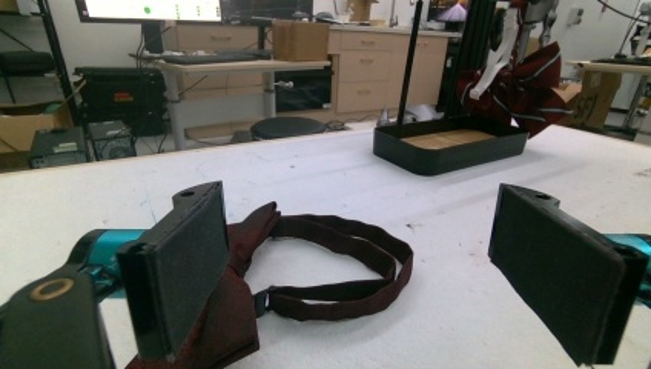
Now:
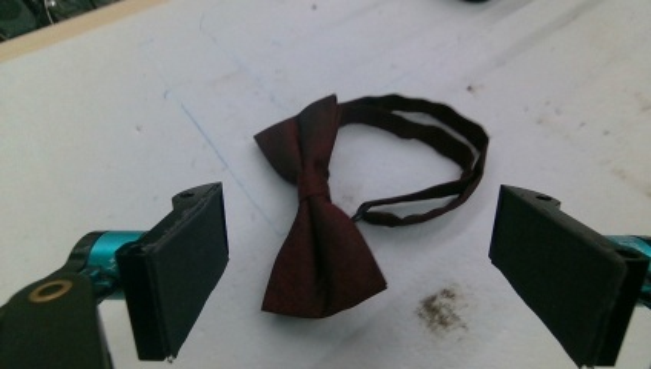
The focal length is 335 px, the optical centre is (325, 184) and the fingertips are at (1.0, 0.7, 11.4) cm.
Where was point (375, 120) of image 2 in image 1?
[312, 234]
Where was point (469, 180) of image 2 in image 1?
[387, 281]
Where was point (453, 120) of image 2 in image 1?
[383, 239]
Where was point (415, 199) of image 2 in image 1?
[330, 295]
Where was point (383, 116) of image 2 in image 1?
[319, 230]
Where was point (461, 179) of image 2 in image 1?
[380, 279]
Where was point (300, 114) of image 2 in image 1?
[244, 220]
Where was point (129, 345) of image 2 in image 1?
out of view
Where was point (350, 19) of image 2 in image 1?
[319, 175]
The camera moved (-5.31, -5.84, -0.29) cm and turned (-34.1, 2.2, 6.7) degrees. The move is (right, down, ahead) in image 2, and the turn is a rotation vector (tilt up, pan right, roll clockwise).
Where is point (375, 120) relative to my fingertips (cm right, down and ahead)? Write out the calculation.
Same point in image 1: (312, 234)
Lens distortion: small
Without the rotation = (312, 234) rotated by (34.1, -2.2, -6.7) degrees = (291, 26)
Disparity in y = 26 - 120 = -94 px
Pixels from centre = 26 - 184 = -158 px
Depth = (focal length × move down - pixels from centre × move ahead) / disparity = (335 × (-5.84) - (-158) × (-0.29)) / (-94) = (-1956.4 - 45.82) / (-94) = -2002.22 / (-94) = 21.3 cm
Right of the camera = (x - centre x) × depth / focal length = (375 - 325) × 21.3 / 335 = 3.2 cm
Down from the camera = (y - centre y) × depth / focal length = (120 - 184) × 21.3 / 335 = -4.1 cm
From the fingertips = (right, down, depth) - fingertips = (3.2, -4.1, 21.3) - (1.0, 0.7, 11.4) = (2.2, -4.8, 9.9) cm
Between the fingers? no
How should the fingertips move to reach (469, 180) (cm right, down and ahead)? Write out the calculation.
Same point in image 1: (387, 281)
Lens distortion: small
Without the rotation = (387, 281) rotated by (34.1, -2.2, -6.7) degrees = (373, 69)
Disparity in y = 69 - 180 = -111 px
Pixels from centre = 69 - 184 = -115 px
Depth = (focal length × move down - pixels from centre × move ahead) / disparity = (335 × (-5.84) - (-115) × (-0.29)) / (-111) = (-1956.4 - 33.35) / (-111) = -1989.75 / (-111) = 17.9 cm
Right of the camera = (x - centre x) × depth / focal length = (469 - 325) × 17.9 / 335 = 7.7 cm
Down from the camera = (y - centre y) × depth / focal length = (180 - 184) × 17.9 / 335 = -0.2 cm
From the fingertips = (right, down, depth) - fingertips = (7.7, -0.2, 17.9) - (1.0, 0.7, 11.4) = (6.7, -0.9, 6.5) cm
Between the fingers? no
